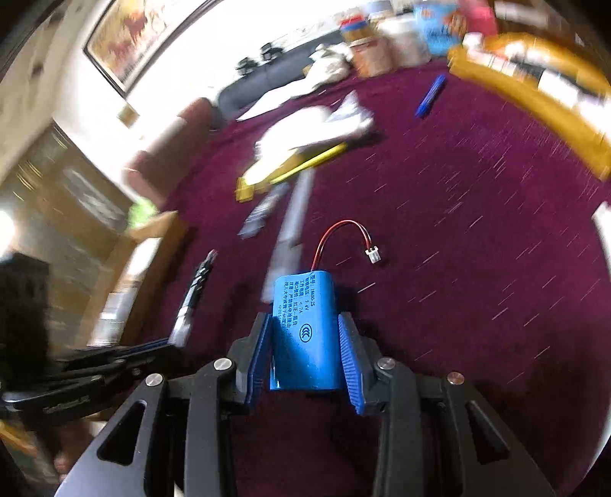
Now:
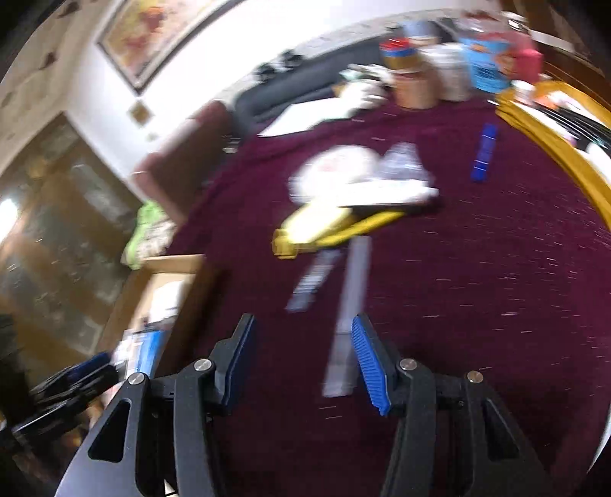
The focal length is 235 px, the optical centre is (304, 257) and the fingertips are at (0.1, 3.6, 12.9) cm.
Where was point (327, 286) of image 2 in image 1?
[274, 211]
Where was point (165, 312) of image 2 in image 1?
[141, 265]
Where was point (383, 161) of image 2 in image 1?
[333, 113]
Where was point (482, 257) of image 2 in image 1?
[419, 169]
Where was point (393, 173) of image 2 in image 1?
[338, 118]
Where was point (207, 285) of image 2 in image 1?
[178, 239]
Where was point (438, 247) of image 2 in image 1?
[376, 166]
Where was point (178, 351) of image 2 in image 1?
[149, 299]
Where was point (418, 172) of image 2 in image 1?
[357, 112]
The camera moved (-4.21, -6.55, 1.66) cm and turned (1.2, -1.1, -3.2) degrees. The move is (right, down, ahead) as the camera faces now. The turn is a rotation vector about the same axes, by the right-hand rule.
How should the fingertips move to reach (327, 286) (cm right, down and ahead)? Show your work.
In image 1: (274, 211)
Lens distortion: small
Without the rotation = (274, 211) rotated by (-1.2, 1.1, 3.2) degrees = (281, 215)
Disparity in y = 215 - 286 = -71 px
Pixels from centre = 215 - 257 = -42 px
Depth = (focal length * move down - pixels from centre * move ahead) / disparity = (235 * (-6.55) - (-42) * 1.66) / (-71) = (-1539.25 - (-69.72)) / (-71) = -1469.53 / (-71) = 20.7 cm
Right of the camera = (x - centre x) * depth / focal length = (327 - 304) * 20.7 / 235 = 2.0 cm
Down from the camera = (y - centre y) * depth / focal length = (286 - 257) * 20.7 / 235 = 2.6 cm
Offset = (right, down, depth) - fingertips = (2.0, 2.6, 20.7) - (0.1, 3.6, 12.9) = (1.9, -1.0, 7.8) cm
Is that point where the fingertips would close? no
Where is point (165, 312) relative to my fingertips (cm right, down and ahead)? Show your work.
In image 1: (141, 265)
Lens distortion: too large to triangulate
Estimated depth ≈ 24.9 cm
Right of the camera ≈ -17.2 cm
Down from the camera ≈ 6.8 cm
Offset = (right, down, depth) - fingertips = (-17.2, 6.8, 24.9) - (0.1, 3.6, 12.9) = (-17.3, 3.2, 12.0) cm
Is that point where the fingertips would close? no
